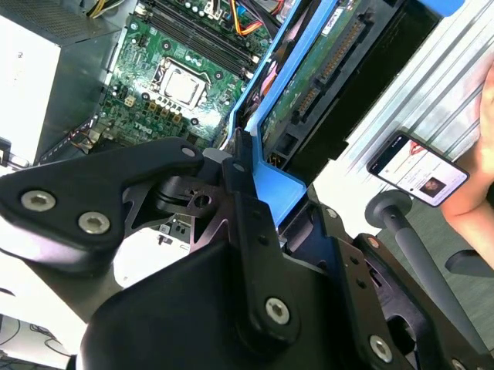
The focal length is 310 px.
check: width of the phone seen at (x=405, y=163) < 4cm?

no

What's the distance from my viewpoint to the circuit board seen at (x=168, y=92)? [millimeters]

412mm

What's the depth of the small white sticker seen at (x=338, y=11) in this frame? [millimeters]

119mm

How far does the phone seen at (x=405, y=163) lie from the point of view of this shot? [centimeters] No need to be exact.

48cm

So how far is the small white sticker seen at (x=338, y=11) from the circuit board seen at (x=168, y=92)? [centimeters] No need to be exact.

33cm

